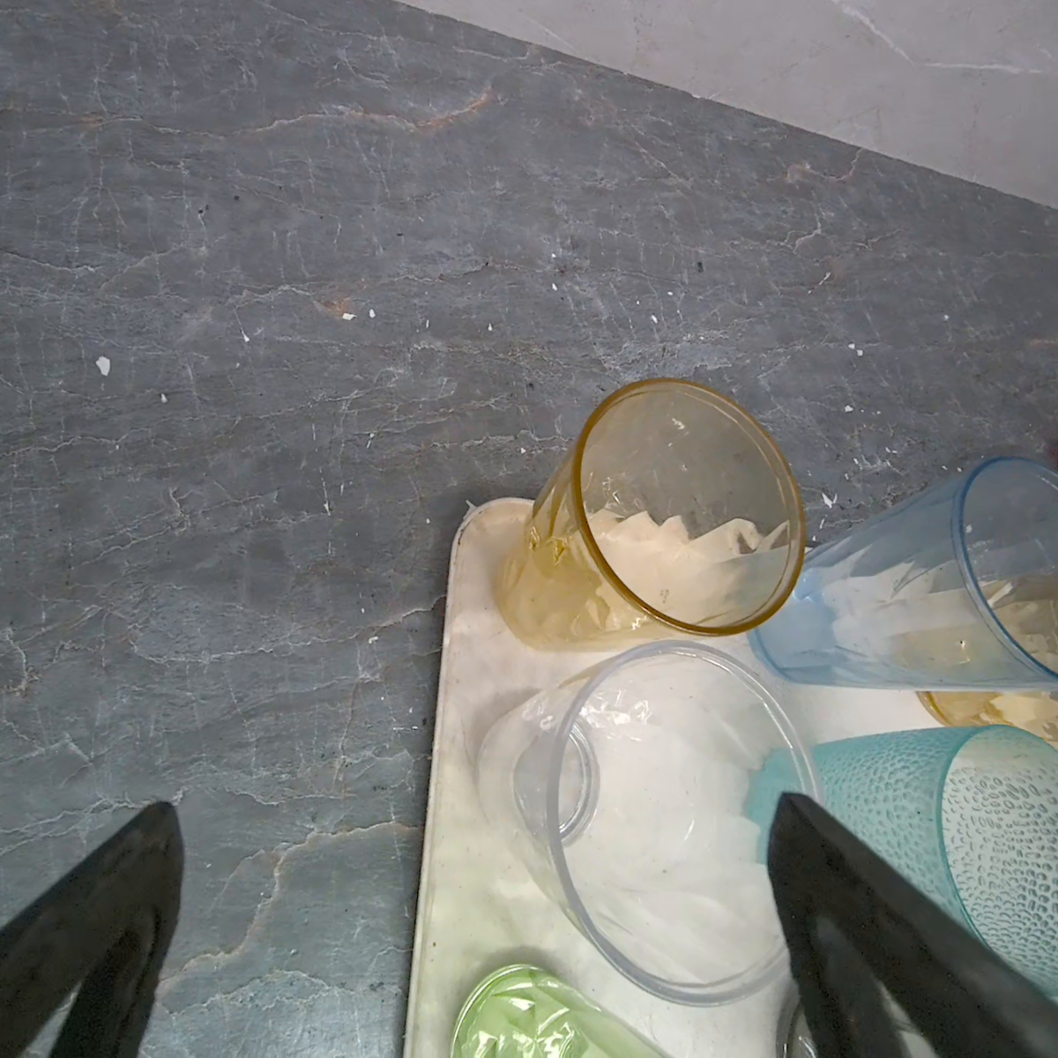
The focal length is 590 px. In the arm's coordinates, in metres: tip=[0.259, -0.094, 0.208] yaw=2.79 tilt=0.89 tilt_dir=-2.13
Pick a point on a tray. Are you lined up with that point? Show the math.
Tray: pixel (488, 920)
Where the gripper would land, going straight down: (373, 798)
Offset right in the picture ≈ 0.054 m
Offset up in the picture ≈ -0.046 m
Picture right, in the arm's axes = (cos(yaw), sin(yaw)) = (cos(2.79), sin(2.79)) = (-0.939, 0.344)
Picture up, in the arm's axes = (-sin(yaw), cos(yaw)) = (-0.344, -0.939)
Move = offset right × picture right + offset up × picture up = 0.054 × (-0.939, 0.344) + (-0.046) × (-0.344, -0.939) = (-0.035, 0.062) m
New position = tip + move = (0.259, -0.094) + (-0.035, 0.062) = (0.224, -0.032) m
Length of the move = √((-0.035)² + 0.062²) = 0.071 m
Lined up (within 0.02 m)? 0.071 ≥ 0.02, so no
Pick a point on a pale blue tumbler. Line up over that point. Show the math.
Pale blue tumbler: pixel (976, 589)
Where the gripper would land, going straight down: (373, 798)
Offset right in the picture ≈ 0.195 m
Offset up in the picture ≈ 0.065 m
Picture right, in the arm's axes = (cos(yaw), sin(yaw)) = (cos(2.79), sin(2.79)) = (-0.939, 0.344)
Picture up, in the arm's axes = (-sin(yaw), cos(yaw)) = (-0.344, -0.939)
Move = offset right × picture right + offset up × picture up = 0.195 × (-0.939, 0.344) + 0.065 × (-0.344, -0.939) = (-0.205, 0.006) m
New position = tip + move = (0.259, -0.094) + (-0.205, 0.006) = (0.054, -0.088) m
Length of the move = √((-0.205)² + 0.006²) = 0.205 m
Lined up before the move (within 0.02 m)? 0.205 ≥ 0.02, so no
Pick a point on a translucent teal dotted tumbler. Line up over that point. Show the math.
Translucent teal dotted tumbler: pixel (976, 809)
Where the gripper would land, going straight down: (373, 798)
Offset right in the picture ≈ 0.201 m
Offset up in the picture ≈ -0.003 m
Picture right, in the arm's axes = (cos(yaw), sin(yaw)) = (cos(2.79), sin(2.79)) = (-0.939, 0.344)
Picture up, in the arm's axes = (-sin(yaw), cos(yaw)) = (-0.344, -0.939)
Move = offset right × picture right + offset up × picture up = 0.201 × (-0.939, 0.344) + (-0.003) × (-0.344, -0.939) = (-0.188, 0.072) m
New position = tip + move = (0.259, -0.094) + (-0.188, 0.072) = (0.071, -0.022) m
Length of the move = √((-0.188)² + 0.072²) = 0.201 m
Lined up before the move (within 0.02 m)? 0.201 ≥ 0.02, so no
